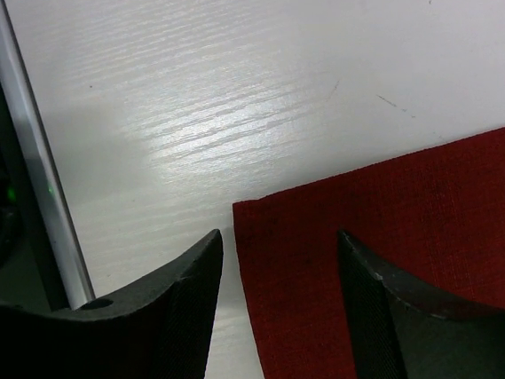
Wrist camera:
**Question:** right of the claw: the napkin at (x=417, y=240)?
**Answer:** yes

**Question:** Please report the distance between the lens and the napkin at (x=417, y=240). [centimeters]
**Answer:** 15.2 centimetres

